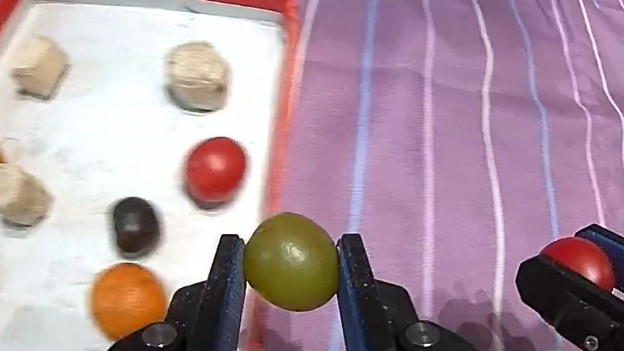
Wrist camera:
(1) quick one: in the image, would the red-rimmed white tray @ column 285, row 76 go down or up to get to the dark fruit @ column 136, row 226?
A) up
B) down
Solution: B
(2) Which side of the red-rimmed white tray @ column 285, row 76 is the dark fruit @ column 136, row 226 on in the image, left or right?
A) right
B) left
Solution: B
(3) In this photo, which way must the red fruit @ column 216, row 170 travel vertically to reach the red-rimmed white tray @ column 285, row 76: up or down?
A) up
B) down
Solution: A
